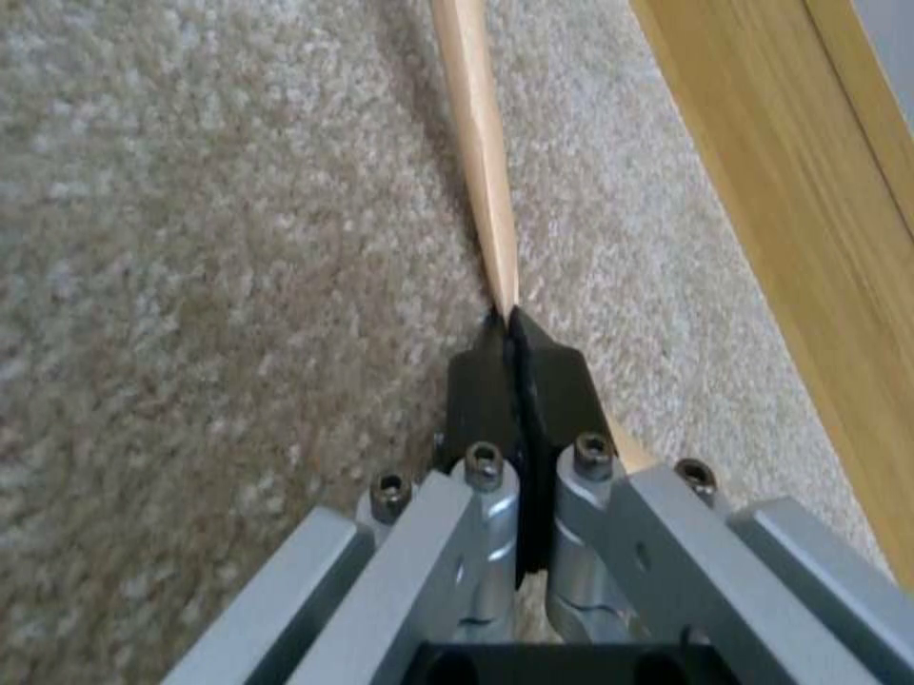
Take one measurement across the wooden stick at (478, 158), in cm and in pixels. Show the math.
Actual size: about 1.2 cm
Endpoints: (462, 161), (504, 154)
Apparent size = sqrt((504 - 462)^2 + (161 - 154)^2) = 43 px
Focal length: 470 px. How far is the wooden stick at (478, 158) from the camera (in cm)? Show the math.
Distance = focal length * actual size / apparent size = 470 * 1.2 / 43 = 13.1 cm
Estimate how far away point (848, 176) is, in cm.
28.1
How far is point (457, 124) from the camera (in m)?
0.131
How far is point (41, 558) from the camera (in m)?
0.061
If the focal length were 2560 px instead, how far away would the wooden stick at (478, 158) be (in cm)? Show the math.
Distance = focal length * actual size / apparent size = 2560 * 1.2 / 43 = 71.4 cm
